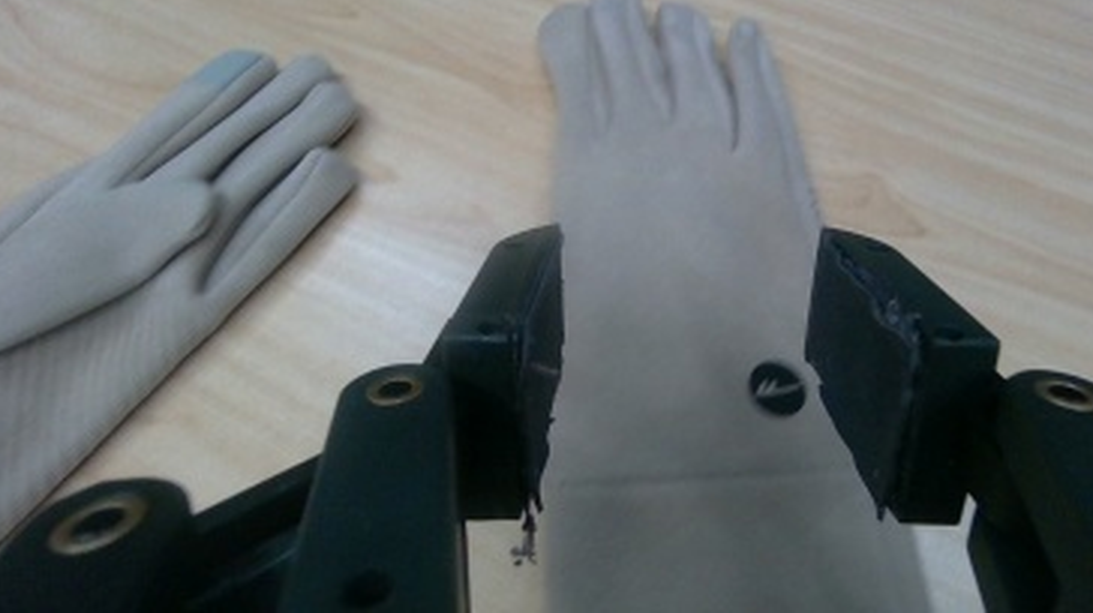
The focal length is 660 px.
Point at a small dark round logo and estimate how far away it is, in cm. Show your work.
Position in the image: (776, 389)
Endpoints: (756, 369), (797, 409)
Apparent size = sqrt((797 - 756)^2 + (409 - 369)^2) = 57 px
Actual size ≈ 1.4 cm
Depth = focal length * actual size / apparent size = 660 * 1.4 / 57 = 16.2 cm
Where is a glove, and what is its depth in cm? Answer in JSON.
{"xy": [130, 250], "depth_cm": 16.7}
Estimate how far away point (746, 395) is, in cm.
16.1
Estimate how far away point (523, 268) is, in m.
0.089
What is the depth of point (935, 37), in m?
0.274
